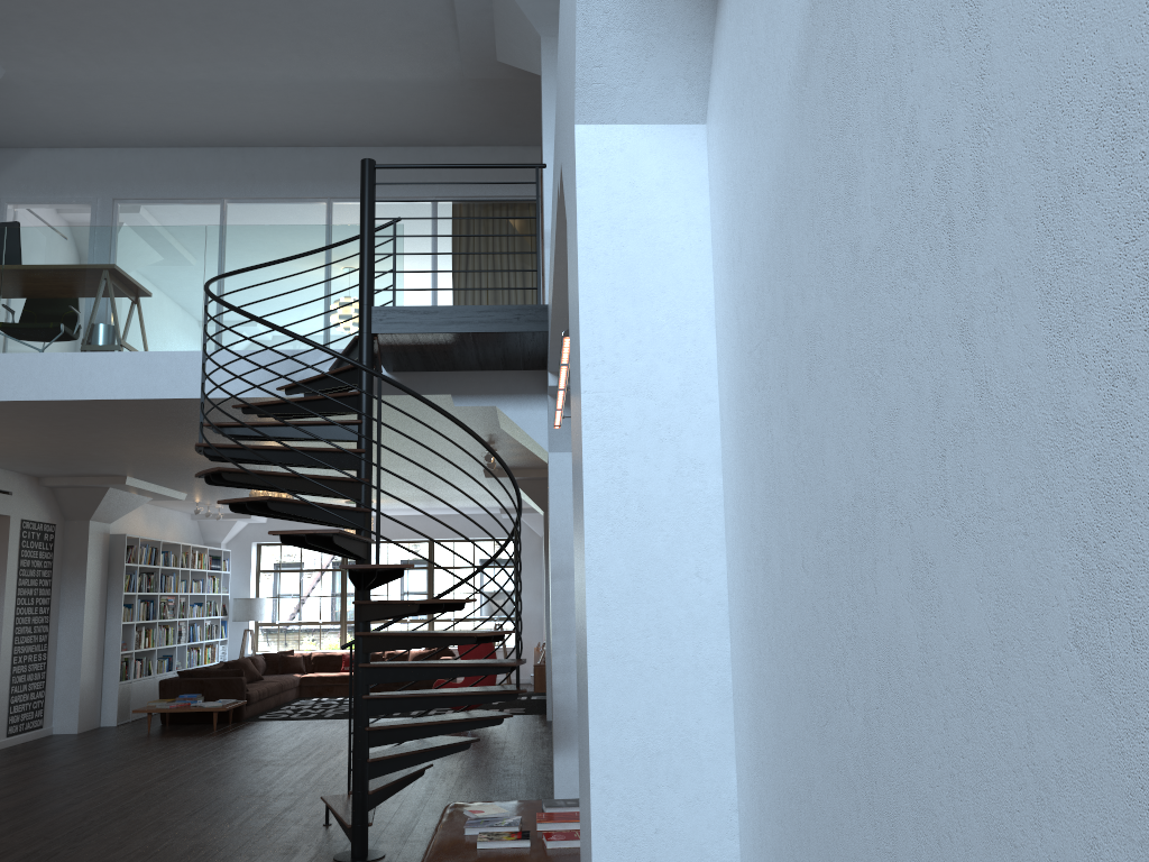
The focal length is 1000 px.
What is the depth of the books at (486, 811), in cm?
481.7
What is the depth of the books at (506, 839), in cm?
424.6
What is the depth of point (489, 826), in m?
4.485
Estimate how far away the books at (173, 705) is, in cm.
1208.7
